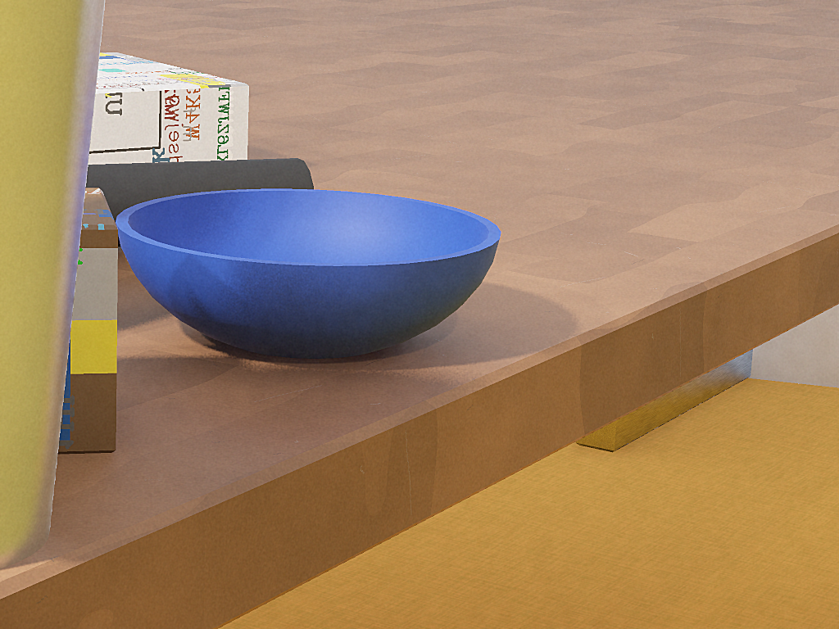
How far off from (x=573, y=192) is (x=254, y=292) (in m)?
0.289

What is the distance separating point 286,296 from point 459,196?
25.9cm

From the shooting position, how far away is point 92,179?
602 millimetres

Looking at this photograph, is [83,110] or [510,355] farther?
[510,355]

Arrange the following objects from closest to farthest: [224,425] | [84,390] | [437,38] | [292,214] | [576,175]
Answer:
[84,390], [224,425], [292,214], [576,175], [437,38]

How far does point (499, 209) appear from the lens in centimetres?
70.8

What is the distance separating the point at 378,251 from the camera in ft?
1.825

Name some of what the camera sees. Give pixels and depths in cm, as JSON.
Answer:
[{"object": "bowl", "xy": [301, 291], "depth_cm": 47.4}]

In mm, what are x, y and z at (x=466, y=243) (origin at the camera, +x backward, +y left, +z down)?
(-536, -12, -19)

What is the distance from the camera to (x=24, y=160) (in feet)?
1.103

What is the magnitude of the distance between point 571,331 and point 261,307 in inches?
3.99

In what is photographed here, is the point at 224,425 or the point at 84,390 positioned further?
the point at 224,425

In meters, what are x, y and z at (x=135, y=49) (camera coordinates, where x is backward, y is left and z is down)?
(-1.114, 0.155, -0.144)

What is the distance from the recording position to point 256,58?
1099 mm

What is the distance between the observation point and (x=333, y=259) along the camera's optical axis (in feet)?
1.831

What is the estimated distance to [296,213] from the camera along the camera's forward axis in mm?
562

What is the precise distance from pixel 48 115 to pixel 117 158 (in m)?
0.358

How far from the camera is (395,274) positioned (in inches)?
18.80
